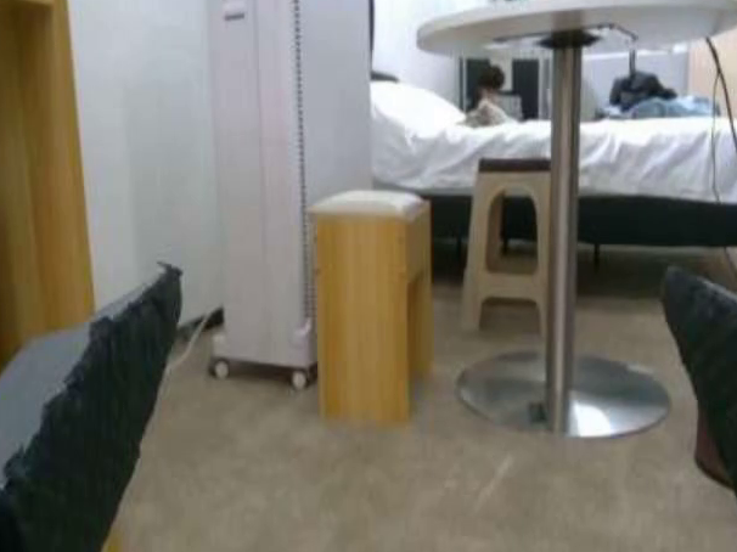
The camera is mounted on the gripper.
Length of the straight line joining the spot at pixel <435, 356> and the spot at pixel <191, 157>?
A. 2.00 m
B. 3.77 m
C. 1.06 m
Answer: C. 1.06 m
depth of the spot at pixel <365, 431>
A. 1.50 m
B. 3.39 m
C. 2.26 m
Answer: A. 1.50 m
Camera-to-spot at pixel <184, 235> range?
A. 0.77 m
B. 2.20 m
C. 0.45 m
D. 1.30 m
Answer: B. 2.20 m
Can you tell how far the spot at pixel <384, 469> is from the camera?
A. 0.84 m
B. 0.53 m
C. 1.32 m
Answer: C. 1.32 m
